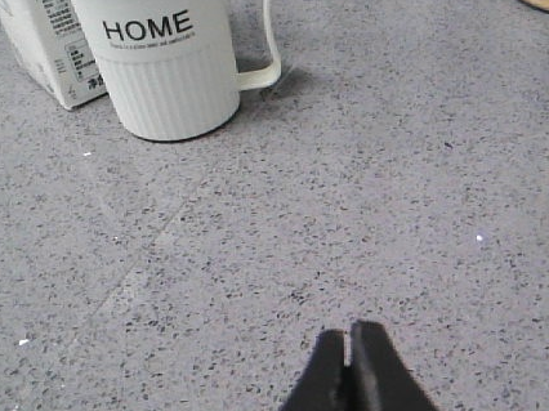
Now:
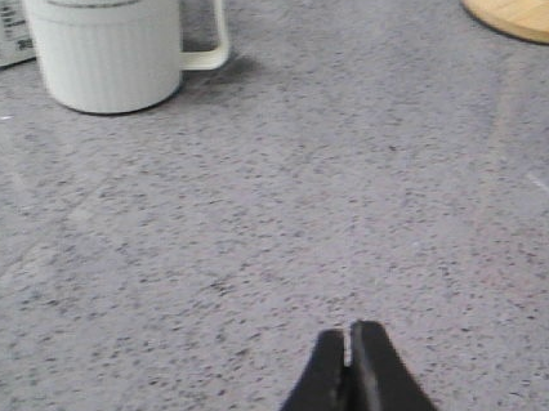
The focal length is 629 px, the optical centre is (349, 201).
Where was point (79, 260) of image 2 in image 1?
[170, 282]
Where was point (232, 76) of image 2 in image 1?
[287, 89]
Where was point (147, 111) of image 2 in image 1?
[213, 133]
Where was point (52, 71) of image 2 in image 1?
[123, 107]
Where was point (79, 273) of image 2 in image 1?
[172, 294]
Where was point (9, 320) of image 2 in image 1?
[117, 341]
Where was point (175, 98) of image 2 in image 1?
[237, 117]
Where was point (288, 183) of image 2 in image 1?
[350, 190]
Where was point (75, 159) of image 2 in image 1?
[154, 186]
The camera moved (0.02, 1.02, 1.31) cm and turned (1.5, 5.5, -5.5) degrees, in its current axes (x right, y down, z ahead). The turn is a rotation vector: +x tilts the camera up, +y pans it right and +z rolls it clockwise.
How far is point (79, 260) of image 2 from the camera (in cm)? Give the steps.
In image 1: (170, 282)
Lens distortion: small
With the camera's turn undone = (170, 282) rotated by (-1.5, -5.5, 5.5) degrees = (94, 281)
Shift in y = 281 - 260 = 21 px
Pixels from centre = 281 - 201 = 80 px
Depth = (focal length * move down - pixels from centre * move ahead) / shift = (629 * 1.02 - 80 * 1.31) / 21 = (641.58 - 104.8) / 21 = 536.78 / 21 = 25.6 cm
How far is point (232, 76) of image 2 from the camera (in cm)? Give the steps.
In image 1: (287, 89)
Lens distortion: small
With the camera's turn undone = (287, 89) rotated by (-1.5, -5.5, 5.5) degrees = (236, 96)
Shift in y = 96 - 76 = 20 px
Pixels from centre = 96 - 201 = -105 px
Depth = (focal length * move down - pixels from centre * move ahead) / shift = (629 * 1.02 - (-105) * 1.31) / 20 = (641.58 - (-137.55)) / 20 = 779.13 / 20 = 39.0 cm
